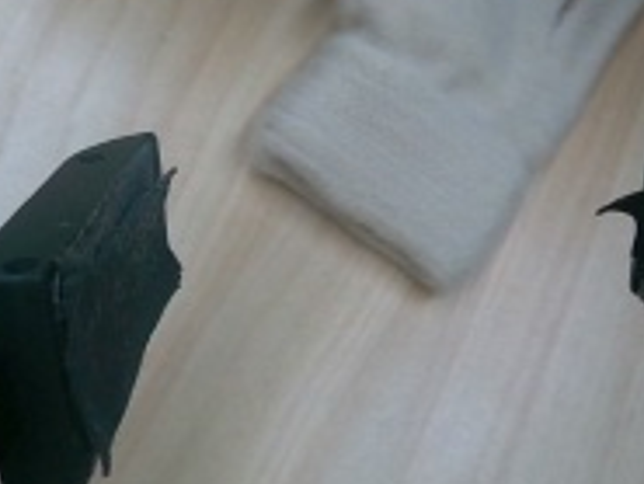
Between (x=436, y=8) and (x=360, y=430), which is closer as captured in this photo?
(x=360, y=430)

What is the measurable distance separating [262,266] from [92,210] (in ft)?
0.43

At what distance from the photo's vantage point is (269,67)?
0.781 ft

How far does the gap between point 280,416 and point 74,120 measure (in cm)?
10.2

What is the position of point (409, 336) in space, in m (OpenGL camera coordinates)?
(0.025, -0.027, -0.217)

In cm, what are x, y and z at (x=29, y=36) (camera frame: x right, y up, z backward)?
(-8.7, 6.1, -22.3)

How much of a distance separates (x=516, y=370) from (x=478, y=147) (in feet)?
0.22

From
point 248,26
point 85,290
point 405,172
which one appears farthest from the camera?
point 248,26

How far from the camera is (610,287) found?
239mm

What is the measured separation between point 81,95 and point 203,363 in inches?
3.40

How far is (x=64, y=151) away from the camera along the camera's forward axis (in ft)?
0.70

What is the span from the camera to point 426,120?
0.23 m

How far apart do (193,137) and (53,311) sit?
155mm

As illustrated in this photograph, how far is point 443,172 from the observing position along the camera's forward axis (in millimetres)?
225

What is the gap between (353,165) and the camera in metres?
0.22

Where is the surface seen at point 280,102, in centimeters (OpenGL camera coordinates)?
(-1.2, 4.1, -22.1)

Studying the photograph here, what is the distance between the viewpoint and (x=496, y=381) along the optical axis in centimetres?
21.9

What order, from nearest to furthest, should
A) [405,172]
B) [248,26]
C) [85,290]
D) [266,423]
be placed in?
[85,290] → [266,423] → [405,172] → [248,26]

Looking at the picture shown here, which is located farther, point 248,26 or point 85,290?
point 248,26

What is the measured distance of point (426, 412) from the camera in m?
0.21

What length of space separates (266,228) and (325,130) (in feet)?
0.11

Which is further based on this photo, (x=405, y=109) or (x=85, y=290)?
(x=405, y=109)

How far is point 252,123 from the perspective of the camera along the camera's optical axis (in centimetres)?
23.0
